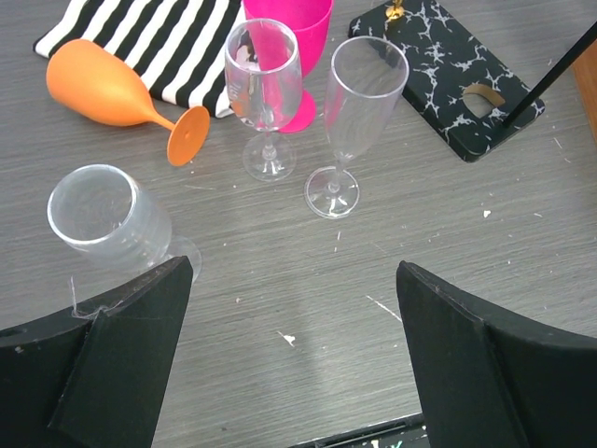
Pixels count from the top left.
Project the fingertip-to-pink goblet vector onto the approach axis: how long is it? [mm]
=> 310 millimeters
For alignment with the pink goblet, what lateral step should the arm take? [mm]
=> right: 8 millimeters
